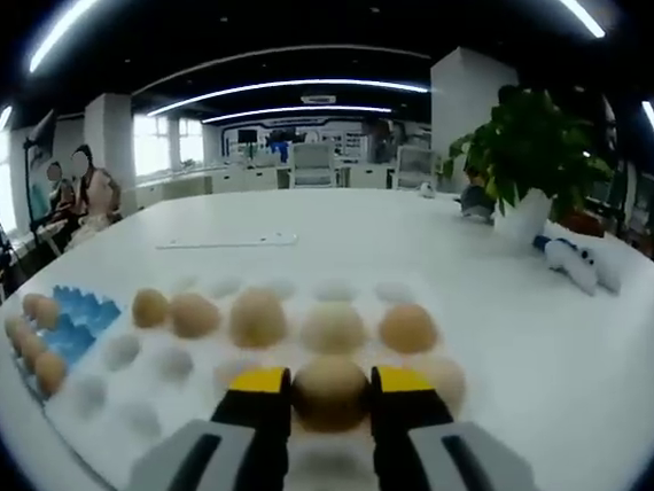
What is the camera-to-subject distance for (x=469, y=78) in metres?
2.08

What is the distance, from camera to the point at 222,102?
16.465ft

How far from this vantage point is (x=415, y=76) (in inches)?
151.12

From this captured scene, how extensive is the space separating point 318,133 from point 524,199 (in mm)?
6199

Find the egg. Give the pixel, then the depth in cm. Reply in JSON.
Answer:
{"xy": [329, 392], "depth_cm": 8.8}

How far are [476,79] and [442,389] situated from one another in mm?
3481

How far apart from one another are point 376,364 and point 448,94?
3652 mm

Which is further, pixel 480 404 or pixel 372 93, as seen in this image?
pixel 372 93

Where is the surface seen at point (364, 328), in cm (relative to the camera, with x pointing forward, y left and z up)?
(14.9, -2.4, -5.4)

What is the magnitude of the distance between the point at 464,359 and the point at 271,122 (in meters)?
6.70

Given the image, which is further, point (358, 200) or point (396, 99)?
point (396, 99)

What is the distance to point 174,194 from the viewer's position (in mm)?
2703

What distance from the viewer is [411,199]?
0.78m

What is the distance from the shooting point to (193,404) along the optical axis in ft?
0.32

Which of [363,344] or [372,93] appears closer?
[363,344]

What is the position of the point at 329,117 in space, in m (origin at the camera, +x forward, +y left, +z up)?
(5.610, -0.062, 3.316)

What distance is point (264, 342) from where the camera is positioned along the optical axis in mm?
143

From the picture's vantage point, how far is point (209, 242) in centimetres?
41.4
